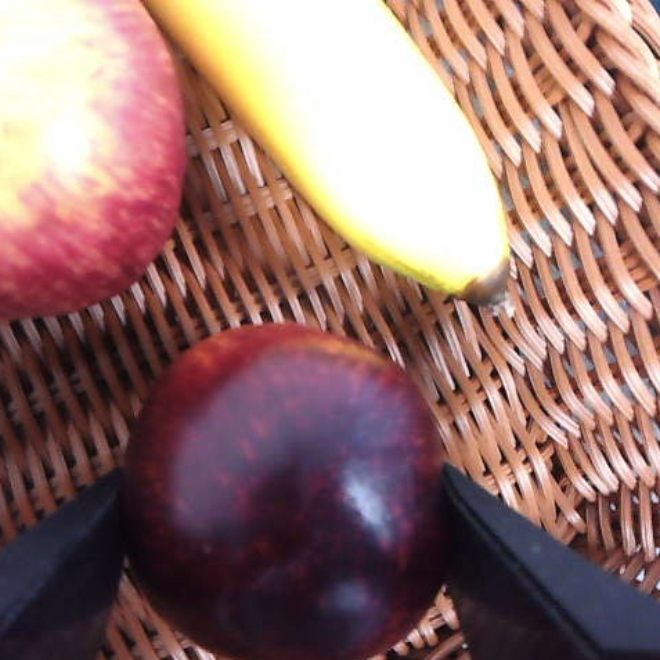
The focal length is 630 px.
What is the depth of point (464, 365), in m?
0.162
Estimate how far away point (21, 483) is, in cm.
15.1
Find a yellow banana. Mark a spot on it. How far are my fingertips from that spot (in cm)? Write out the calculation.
Where the fingertips would meet: at (289, 483), depth ≈ 12.3 cm
Yellow banana: at (327, 82), depth ≈ 12.2 cm
Forward = object depth − fingertip depth = 12.2 − 12.3 = -0.1 cm
Right of the fingertips ≈ 0.7 cm
Down from the fingertips ≈ -7.8 cm
Straight-line distance = √(forward² + right² + down²) = √((-0.1)² + 0.7² + (-7.8)²) = 7.8 cm
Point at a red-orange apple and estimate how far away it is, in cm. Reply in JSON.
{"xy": [11, 132], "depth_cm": 9.2}
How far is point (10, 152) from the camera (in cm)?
9.3
